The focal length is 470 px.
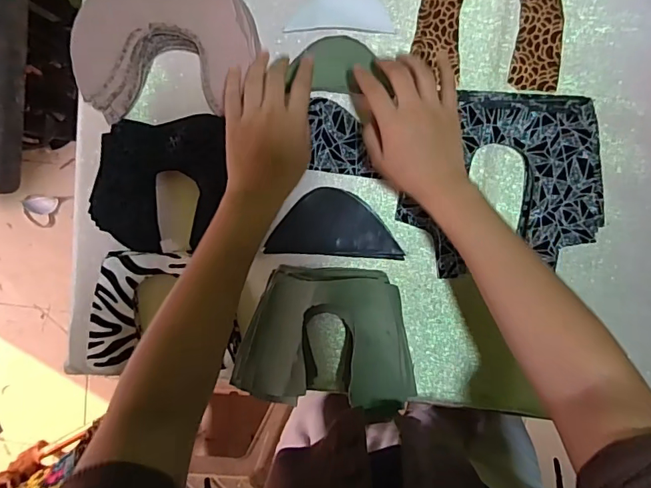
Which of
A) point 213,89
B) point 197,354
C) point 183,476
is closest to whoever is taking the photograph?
point 183,476

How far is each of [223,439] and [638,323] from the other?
44.87 inches

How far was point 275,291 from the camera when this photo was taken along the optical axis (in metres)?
0.48

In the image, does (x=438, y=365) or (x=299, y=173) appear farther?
(x=438, y=365)

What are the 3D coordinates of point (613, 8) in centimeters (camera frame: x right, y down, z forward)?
(28.2, -23.0, 45.6)

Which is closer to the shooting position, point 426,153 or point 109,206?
point 426,153

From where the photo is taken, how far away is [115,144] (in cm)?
47.7

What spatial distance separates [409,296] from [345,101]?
21.6cm

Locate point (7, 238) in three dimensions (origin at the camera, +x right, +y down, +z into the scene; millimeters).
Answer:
(-847, -15, 1264)

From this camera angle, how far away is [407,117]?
0.41m

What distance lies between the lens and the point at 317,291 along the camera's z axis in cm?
46.9

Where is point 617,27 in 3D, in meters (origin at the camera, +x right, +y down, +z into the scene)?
(0.287, -0.213, 0.458)

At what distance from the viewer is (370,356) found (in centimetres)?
47.7

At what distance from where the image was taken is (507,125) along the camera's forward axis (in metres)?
0.46

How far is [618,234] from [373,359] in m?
0.28

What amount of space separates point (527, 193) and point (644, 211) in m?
0.12

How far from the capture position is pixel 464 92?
46.7 cm

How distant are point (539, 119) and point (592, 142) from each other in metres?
0.06

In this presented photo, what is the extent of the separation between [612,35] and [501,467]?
1.525 feet

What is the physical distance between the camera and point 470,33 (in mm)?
467

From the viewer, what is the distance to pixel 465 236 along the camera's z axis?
397 millimetres

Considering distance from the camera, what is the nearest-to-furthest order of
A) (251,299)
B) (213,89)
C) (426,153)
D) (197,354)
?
1. (197,354)
2. (426,153)
3. (213,89)
4. (251,299)

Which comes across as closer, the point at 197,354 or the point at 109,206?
the point at 197,354
